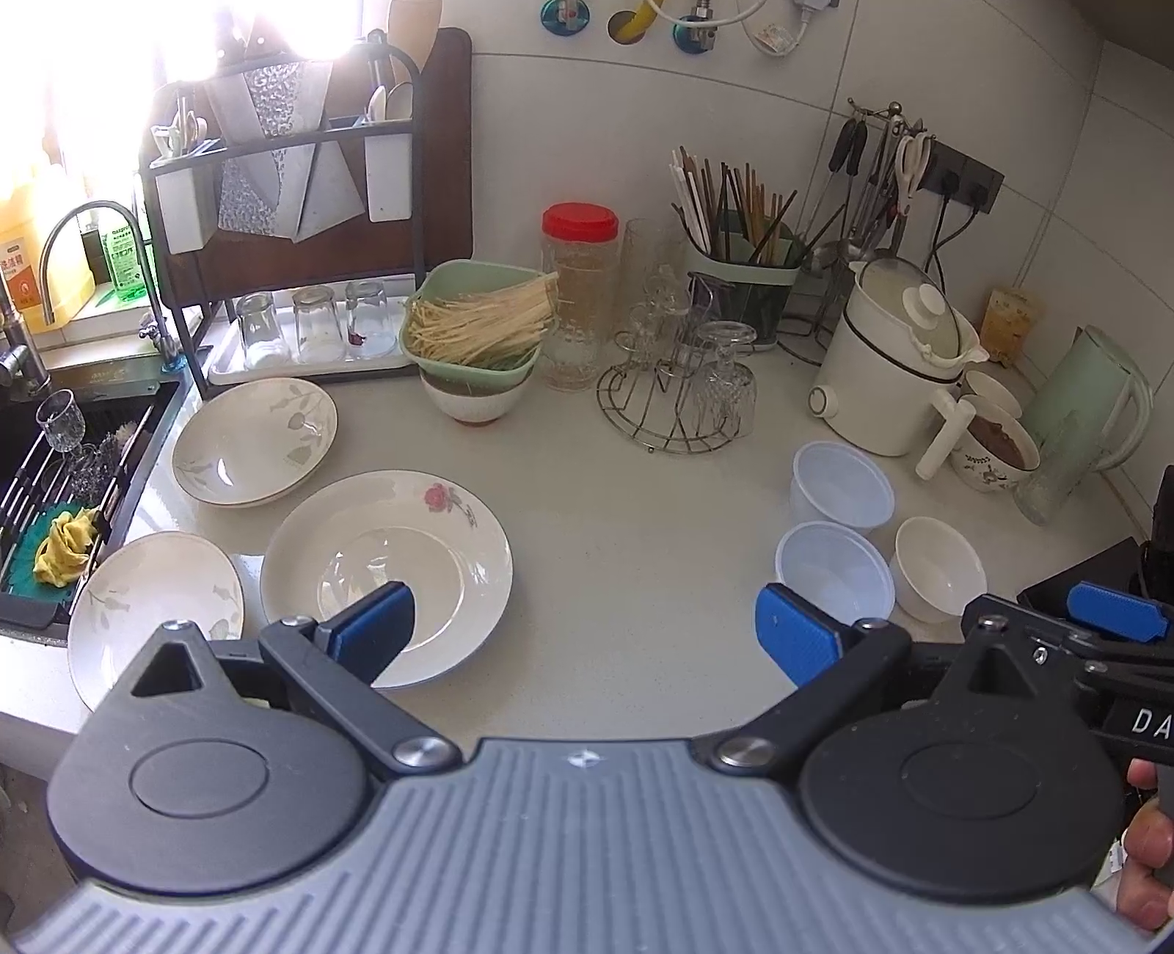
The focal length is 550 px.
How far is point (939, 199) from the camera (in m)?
0.705
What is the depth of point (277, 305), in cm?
57.4
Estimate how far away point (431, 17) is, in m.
0.382
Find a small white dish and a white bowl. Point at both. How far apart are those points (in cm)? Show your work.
Small white dish: at (258, 439), depth ≈ 51.1 cm
White bowl: at (470, 405), depth ≈ 51.2 cm
Difference across the image ≈ 24.0 cm
Depth difference = 51.2 − 51.1 = 0.1 cm
Total distance = √(difference across the image² + depth difference²) = √(24.0² + 0.1²) = 24.0 cm
